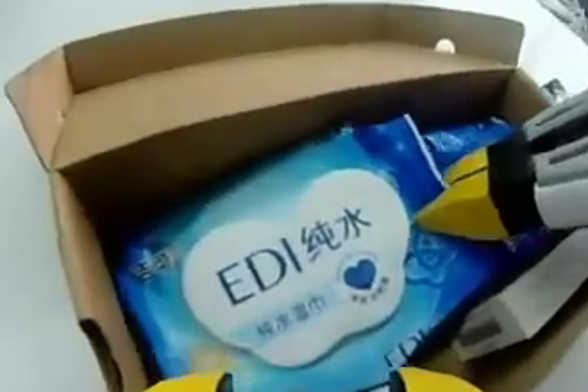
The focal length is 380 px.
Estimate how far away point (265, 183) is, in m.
0.179
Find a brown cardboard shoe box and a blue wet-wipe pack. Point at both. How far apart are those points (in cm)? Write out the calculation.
Brown cardboard shoe box: at (138, 115), depth: about 16.2 cm
Blue wet-wipe pack: at (301, 281), depth: about 16.7 cm
Offset in the image plane: about 10.9 cm
Depth offset = 16.7 - 16.2 = 0.5 cm
Distance = sqrt(offset in the image plane^2 + depth offset^2) = sqrt(10.9^2 + 0.5^2) = 10.9 cm
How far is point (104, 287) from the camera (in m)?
0.129
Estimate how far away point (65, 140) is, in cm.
14.2
